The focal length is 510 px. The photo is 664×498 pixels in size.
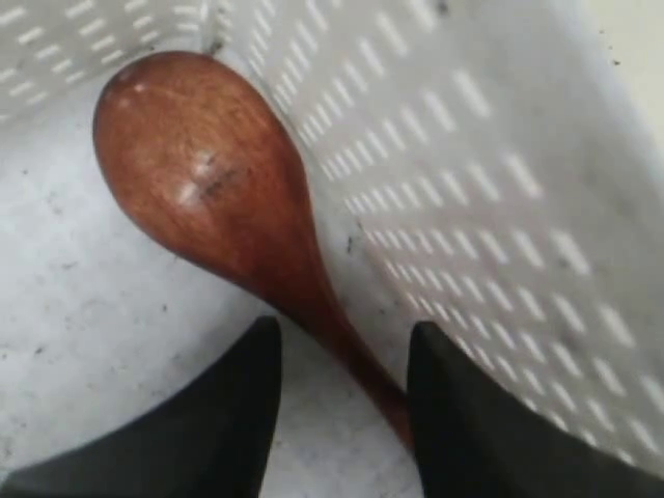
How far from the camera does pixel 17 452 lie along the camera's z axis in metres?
0.122

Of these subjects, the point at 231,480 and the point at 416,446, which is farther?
the point at 416,446

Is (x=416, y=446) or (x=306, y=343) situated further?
(x=306, y=343)

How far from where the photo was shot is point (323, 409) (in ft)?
0.425

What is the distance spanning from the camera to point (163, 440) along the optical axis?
0.067 metres

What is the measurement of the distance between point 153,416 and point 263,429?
0.030 m

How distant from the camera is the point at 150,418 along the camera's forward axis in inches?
2.89

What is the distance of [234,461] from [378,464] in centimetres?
6.8

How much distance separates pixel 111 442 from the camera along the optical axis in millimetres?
66

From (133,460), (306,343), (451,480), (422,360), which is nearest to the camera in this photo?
(133,460)

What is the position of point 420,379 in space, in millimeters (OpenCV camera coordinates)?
(18, 31, 104)

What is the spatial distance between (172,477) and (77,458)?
0.046 feet

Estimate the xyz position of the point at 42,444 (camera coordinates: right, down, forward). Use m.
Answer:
(-0.069, 0.052, 0.123)

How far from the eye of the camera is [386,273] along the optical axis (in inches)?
5.29

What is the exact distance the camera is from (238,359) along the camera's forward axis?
0.094m

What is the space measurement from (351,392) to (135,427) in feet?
0.228

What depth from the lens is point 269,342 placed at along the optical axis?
0.102 m

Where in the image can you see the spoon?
(208, 176)
